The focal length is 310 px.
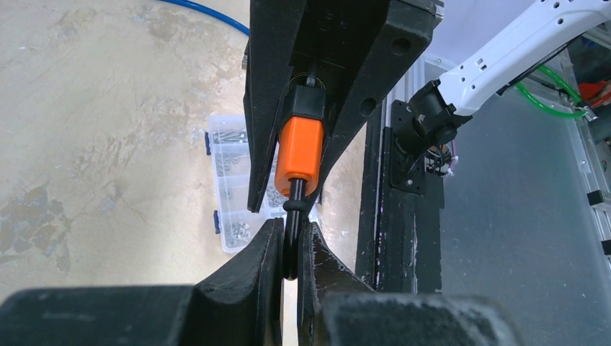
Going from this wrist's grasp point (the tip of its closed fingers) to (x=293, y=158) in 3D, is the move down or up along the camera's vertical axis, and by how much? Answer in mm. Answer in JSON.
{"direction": "up", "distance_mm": 31}

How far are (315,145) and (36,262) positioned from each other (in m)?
0.41

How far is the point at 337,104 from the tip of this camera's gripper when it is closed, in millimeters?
64

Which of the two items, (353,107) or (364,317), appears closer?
(364,317)

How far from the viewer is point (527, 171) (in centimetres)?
67.4

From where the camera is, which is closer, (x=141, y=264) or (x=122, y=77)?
(x=141, y=264)

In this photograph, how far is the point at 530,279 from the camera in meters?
0.55

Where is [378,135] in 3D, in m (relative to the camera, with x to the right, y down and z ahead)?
(0.133, -0.074, 0.598)

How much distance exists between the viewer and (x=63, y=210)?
15.23 inches

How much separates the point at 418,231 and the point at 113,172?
1.565ft

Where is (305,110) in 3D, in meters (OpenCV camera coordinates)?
(-0.002, -0.029, 0.140)

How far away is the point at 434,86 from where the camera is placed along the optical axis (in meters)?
0.48

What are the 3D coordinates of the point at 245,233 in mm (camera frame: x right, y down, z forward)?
(-88, 80, 426)

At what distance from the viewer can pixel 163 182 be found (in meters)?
0.44

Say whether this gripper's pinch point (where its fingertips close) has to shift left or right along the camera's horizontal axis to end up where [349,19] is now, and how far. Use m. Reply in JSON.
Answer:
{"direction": "right", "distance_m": 0.025}

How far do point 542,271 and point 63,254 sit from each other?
76.1cm

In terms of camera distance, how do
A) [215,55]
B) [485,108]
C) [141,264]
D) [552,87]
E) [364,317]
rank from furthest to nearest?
[552,87]
[485,108]
[215,55]
[141,264]
[364,317]

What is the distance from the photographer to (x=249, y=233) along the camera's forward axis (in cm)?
42.9

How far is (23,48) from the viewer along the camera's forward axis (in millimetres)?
458

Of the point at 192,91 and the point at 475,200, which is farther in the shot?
the point at 475,200

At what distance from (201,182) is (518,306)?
56.0 cm

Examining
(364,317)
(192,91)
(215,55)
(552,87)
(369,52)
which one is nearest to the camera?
(364,317)

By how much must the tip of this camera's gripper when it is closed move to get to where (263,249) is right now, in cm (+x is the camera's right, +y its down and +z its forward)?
(-0.8, 0.0, -4.8)

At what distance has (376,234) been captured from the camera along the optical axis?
50.8 centimetres

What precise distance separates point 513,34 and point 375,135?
266 millimetres

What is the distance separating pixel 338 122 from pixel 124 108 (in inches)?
17.15

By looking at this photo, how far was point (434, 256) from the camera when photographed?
1.690 feet
